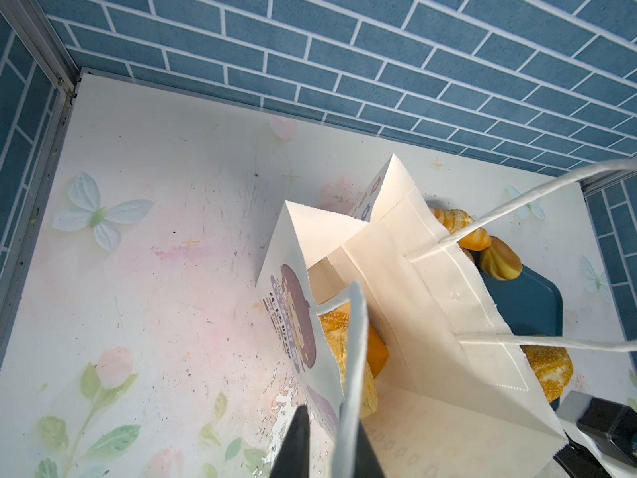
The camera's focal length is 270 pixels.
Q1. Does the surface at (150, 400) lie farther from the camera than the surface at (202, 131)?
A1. No

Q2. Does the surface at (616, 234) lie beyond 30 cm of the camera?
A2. Yes

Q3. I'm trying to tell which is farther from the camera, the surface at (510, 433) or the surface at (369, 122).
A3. The surface at (369, 122)

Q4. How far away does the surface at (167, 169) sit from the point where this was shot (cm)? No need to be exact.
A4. 44 cm

